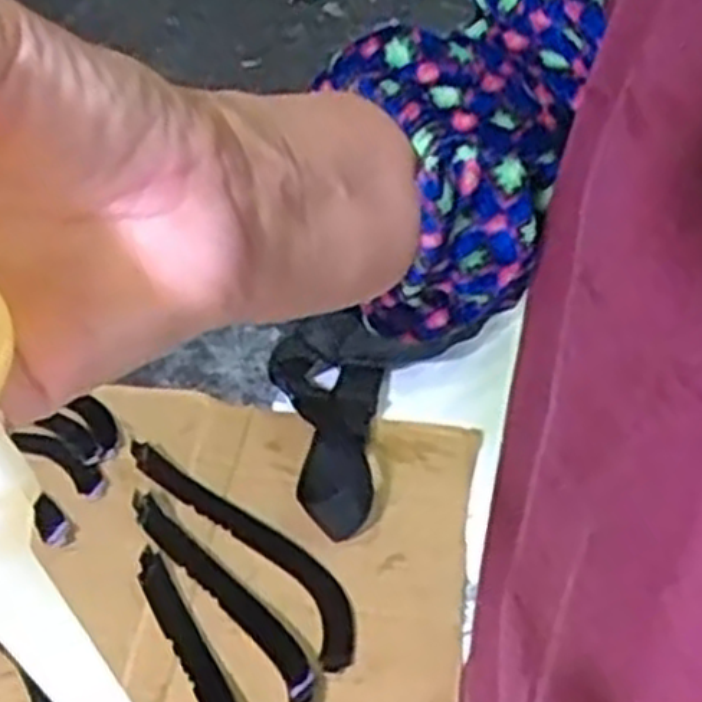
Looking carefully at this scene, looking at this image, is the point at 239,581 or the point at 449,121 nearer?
the point at 449,121

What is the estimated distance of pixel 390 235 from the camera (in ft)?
0.93

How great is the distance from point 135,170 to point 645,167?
0.12m

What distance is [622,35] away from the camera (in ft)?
0.90

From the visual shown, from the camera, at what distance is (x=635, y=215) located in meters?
0.26

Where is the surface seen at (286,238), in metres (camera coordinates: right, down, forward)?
(-0.015, -0.026, 0.249)

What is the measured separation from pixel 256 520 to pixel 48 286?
1.507 feet

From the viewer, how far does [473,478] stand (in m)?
0.71

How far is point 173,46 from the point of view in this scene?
4.226 ft

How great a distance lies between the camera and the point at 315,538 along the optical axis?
2.146 ft

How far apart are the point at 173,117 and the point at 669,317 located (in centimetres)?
12.3

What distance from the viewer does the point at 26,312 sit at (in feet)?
0.70

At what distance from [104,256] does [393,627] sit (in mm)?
438

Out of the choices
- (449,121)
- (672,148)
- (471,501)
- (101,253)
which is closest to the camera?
(101,253)

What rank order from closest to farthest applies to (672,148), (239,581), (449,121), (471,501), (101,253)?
(101,253)
(672,148)
(449,121)
(239,581)
(471,501)

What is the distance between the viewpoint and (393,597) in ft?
2.06

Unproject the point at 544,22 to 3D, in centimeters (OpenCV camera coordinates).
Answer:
(6.1, -10.4, 34.2)

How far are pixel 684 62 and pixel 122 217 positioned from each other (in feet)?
0.43

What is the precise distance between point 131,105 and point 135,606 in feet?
1.53

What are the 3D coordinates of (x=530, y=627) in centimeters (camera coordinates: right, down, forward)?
(6.1, 9.4, 34.9)

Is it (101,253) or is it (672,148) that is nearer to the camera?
(101,253)

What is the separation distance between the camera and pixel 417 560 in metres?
0.65
